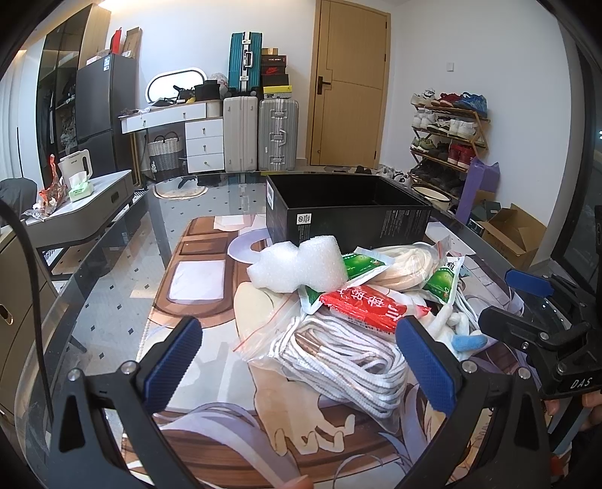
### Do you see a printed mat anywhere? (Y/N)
Y

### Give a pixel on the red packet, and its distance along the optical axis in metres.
(360, 305), 0.143 metres

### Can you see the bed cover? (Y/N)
N

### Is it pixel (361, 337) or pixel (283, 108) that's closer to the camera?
pixel (361, 337)

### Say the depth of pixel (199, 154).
about 1.795 metres

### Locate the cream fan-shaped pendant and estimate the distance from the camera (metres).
I'd need a view that shows the cream fan-shaped pendant, and this one doesn't.

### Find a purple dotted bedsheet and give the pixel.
This photo doesn't show any purple dotted bedsheet.

